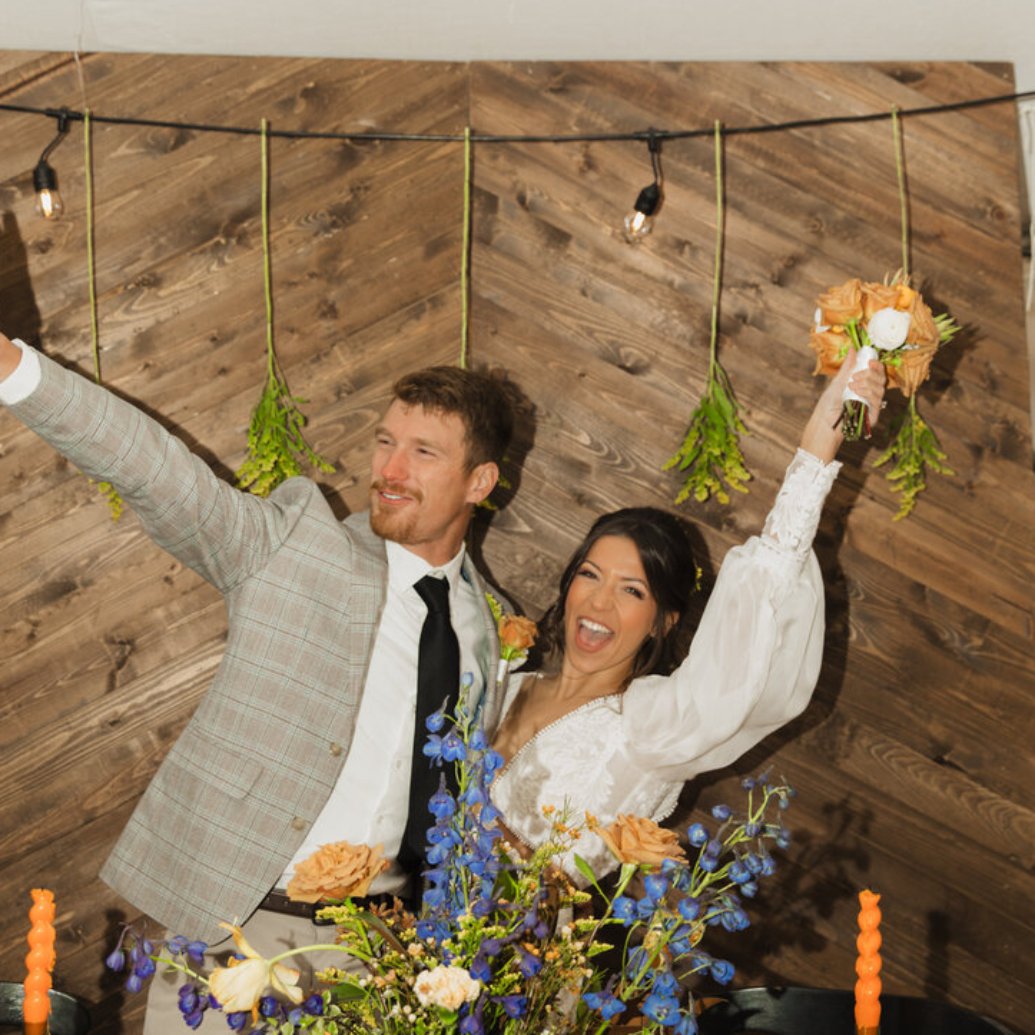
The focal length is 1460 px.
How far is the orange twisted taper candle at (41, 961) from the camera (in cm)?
146.8
